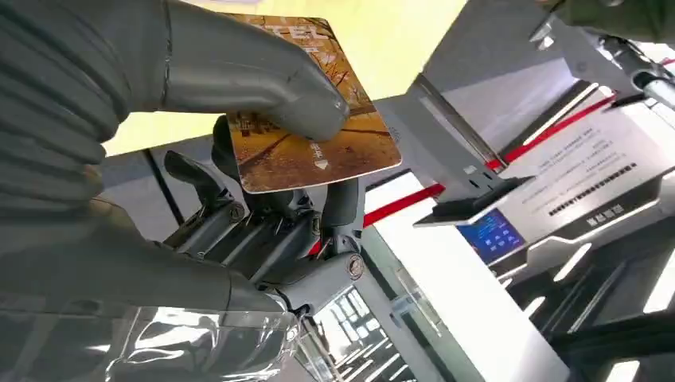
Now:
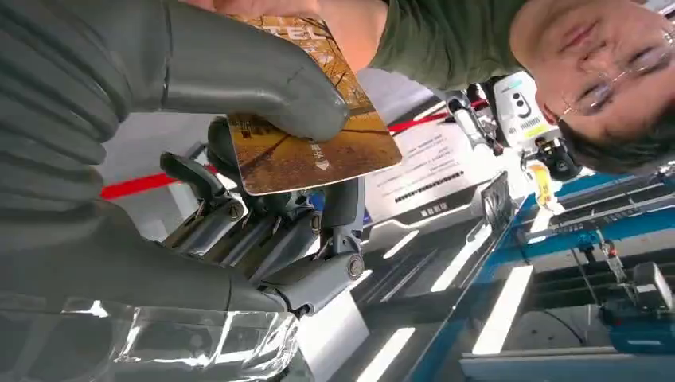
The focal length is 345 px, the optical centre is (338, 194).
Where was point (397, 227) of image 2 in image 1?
[560, 243]
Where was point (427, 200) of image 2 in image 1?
[592, 206]
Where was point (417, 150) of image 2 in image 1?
[564, 153]
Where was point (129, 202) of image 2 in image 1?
hidden
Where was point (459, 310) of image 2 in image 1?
out of view
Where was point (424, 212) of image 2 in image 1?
[592, 220]
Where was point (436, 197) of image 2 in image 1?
[604, 201]
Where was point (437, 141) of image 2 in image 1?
[588, 136]
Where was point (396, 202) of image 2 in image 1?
[551, 215]
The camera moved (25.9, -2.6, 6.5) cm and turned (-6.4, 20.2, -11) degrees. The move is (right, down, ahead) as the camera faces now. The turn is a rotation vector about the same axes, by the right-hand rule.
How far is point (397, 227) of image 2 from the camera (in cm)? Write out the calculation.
Match in image 1: (560, 243)
Lens distortion: small
With the camera's turn undone = (560, 243) rotated by (6.4, -20.2, 11) degrees = (406, 225)
Disparity in x = 406 - 397 = 9 px, too small to triangulate
Depth by eye ≈ 772.4 cm
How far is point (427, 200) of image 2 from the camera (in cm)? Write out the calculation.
Match in image 1: (592, 206)
Lens distortion: small
With the camera's turn undone = (592, 206) rotated by (6.4, -20.2, 11) degrees = (436, 198)
Disparity in x = 436 - 427 = 9 px, too small to triangulate
Depth by eye ≈ 765.5 cm
